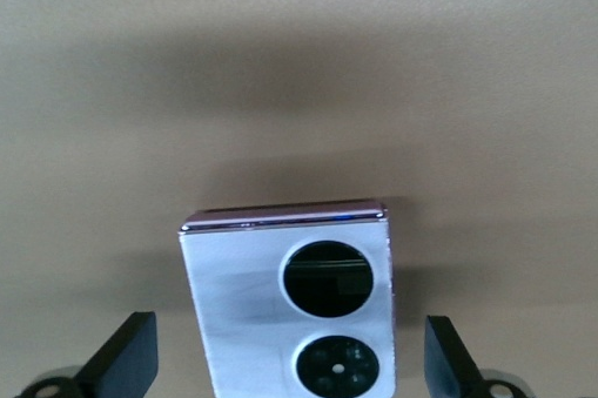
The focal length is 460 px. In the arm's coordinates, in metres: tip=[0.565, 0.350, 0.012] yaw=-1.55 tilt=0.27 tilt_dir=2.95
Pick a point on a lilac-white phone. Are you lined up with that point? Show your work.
Lilac-white phone: at (288, 308)
Where the gripper would land: (292, 321)
Gap right in the image ~ -0.001 m
Gap up in the image ~ 0.006 m
Image right, in the arm's axes = (cos(yaw), sin(yaw)) = (cos(-1.55), sin(-1.55)) = (0.021, -1.000)
Image up, in the arm's axes = (-sin(yaw), cos(yaw)) = (1.000, 0.021)
Move = gap right * image right + gap up * image up = -0.001 * (0.021, -1.000) + 0.006 * (1.000, 0.021) = (0.006, 0.001) m
Target = tip + move = (0.565, 0.350) + (0.006, 0.001) = (0.571, 0.351) m
Distance to move = sqrt(0.006**2 + 0.001**2) = 0.006 m
Lined up (within 0.02 m)? 0.006 < 0.02, so yes
